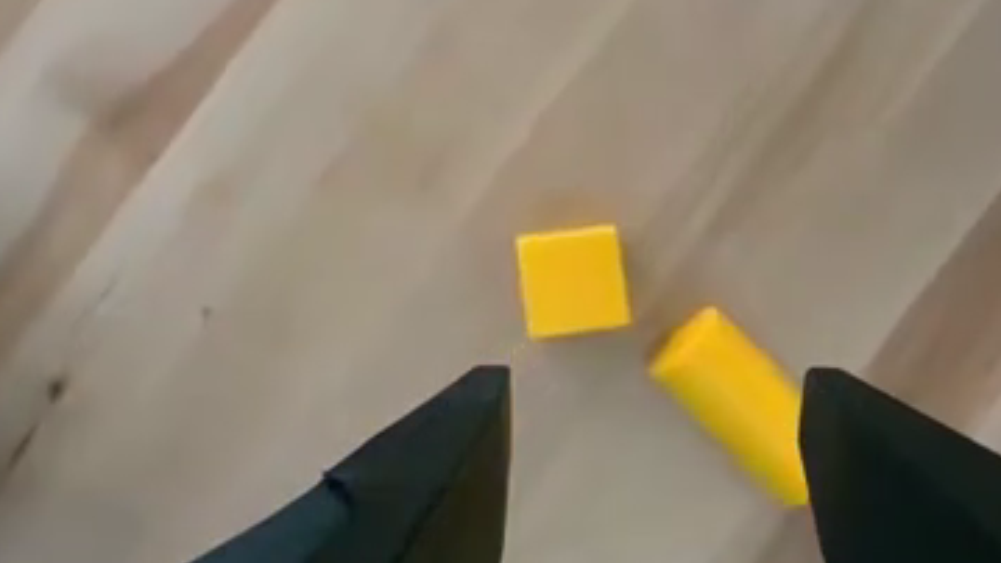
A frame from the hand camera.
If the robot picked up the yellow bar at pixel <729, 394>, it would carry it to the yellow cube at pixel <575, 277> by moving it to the left in the frame.
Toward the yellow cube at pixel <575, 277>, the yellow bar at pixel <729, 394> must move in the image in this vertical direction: up.
